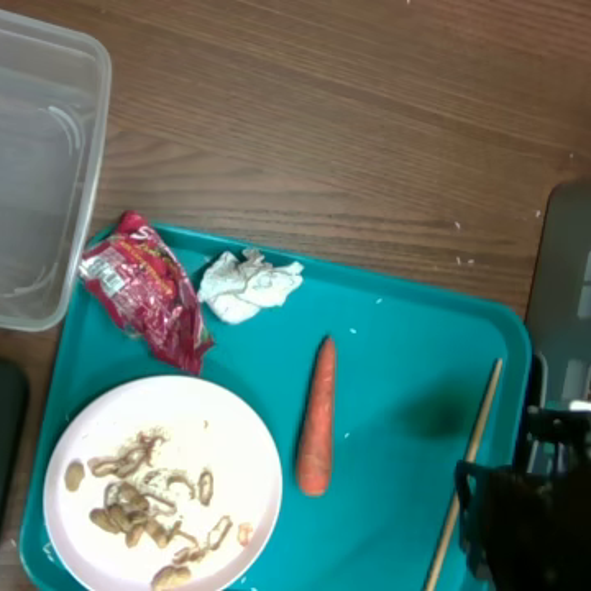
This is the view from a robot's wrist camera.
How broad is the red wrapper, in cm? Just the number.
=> 6.5
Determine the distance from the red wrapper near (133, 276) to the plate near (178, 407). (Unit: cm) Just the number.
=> 11.1
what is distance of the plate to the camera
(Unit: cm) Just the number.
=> 42.8
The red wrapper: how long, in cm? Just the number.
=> 11.7
